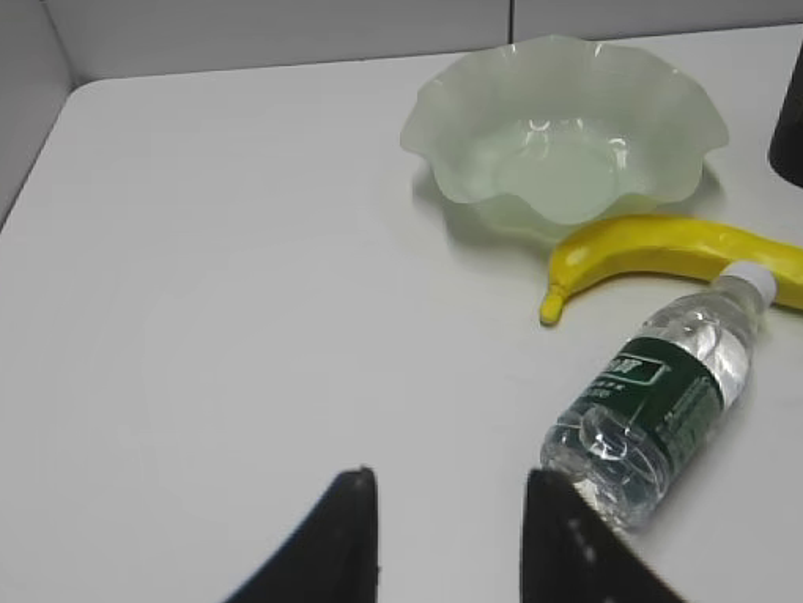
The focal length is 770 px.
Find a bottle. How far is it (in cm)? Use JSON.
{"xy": [635, 429], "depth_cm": 35.0}
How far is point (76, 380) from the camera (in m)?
0.462
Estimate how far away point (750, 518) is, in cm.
37.6
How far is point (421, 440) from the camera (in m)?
0.418
